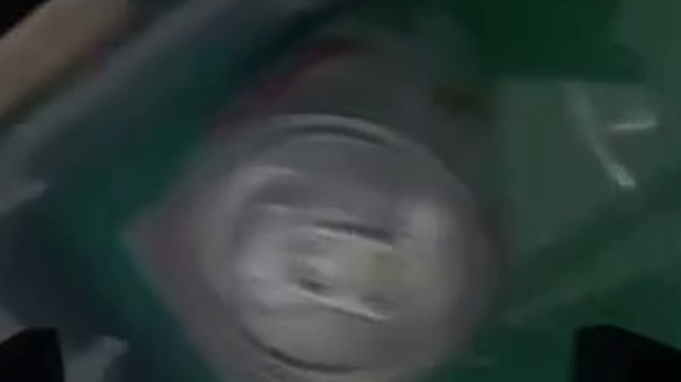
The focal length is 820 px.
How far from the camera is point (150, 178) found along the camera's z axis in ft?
0.927

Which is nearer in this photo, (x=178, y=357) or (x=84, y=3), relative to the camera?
(x=84, y=3)

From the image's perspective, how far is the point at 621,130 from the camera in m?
0.259

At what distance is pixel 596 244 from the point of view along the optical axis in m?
0.270

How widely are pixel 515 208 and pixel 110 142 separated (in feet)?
0.451

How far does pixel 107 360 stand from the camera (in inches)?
11.74

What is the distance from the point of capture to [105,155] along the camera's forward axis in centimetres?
28.3

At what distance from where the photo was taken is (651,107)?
10.08 inches

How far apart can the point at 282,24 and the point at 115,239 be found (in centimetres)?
10.0

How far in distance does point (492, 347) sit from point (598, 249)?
0.160 ft

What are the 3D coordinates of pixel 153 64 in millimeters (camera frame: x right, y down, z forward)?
(-60, -40, 259)

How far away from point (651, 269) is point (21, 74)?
21.7 cm

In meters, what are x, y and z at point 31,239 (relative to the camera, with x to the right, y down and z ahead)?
(-0.114, 0.018, 0.289)

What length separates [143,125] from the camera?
0.277 metres

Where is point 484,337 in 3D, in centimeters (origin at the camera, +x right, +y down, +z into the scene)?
(4.8, 5.0, 28.6)

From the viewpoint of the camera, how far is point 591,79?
256mm

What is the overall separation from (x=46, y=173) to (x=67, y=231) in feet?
0.080

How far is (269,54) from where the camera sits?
0.263 metres

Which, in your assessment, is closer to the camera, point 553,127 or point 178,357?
point 553,127

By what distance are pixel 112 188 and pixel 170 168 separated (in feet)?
0.080
